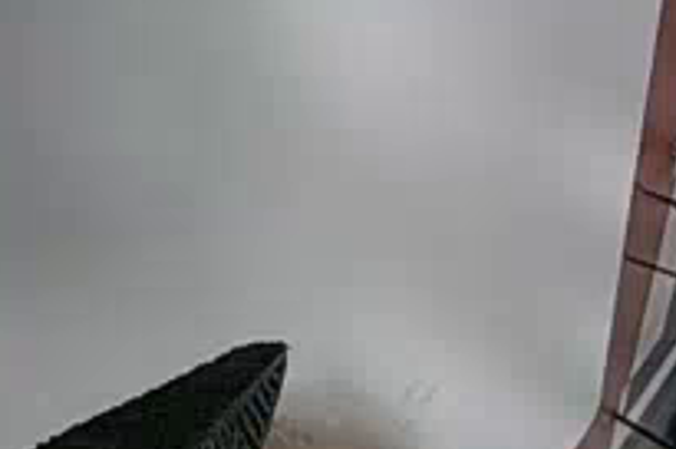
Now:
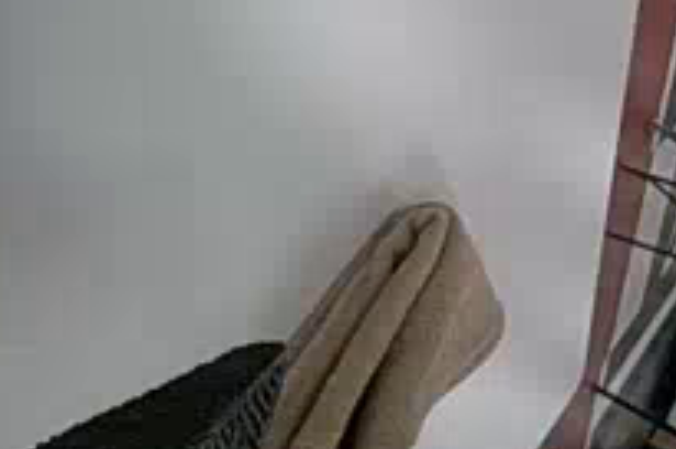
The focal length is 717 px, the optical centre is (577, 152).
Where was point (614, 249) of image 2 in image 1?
[635, 275]
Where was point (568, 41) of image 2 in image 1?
[584, 63]
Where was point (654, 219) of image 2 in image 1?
out of view
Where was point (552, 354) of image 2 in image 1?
[566, 386]
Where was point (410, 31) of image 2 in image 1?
[413, 50]
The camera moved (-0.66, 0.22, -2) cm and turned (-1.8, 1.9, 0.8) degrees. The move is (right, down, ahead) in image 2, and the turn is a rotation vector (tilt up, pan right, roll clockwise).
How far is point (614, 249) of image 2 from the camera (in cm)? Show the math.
In image 1: (635, 275)
Lens distortion: small
Corrected for the turn = (635, 275) rotated by (1.8, -1.9, -0.8) degrees = (612, 251)
Shift in x = 612 − 614 = -2 px, too small to triangulate
Estimated depth ≈ 414.1 cm
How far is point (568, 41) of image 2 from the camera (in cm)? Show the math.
In image 1: (584, 63)
Lens distortion: small
Corrected for the turn = (584, 63) rotated by (1.8, -1.9, -0.8) degrees = (559, 40)
Shift in x = 559 − 568 = -9 px, too small to triangulate
Estimated depth ≈ 51.0 cm
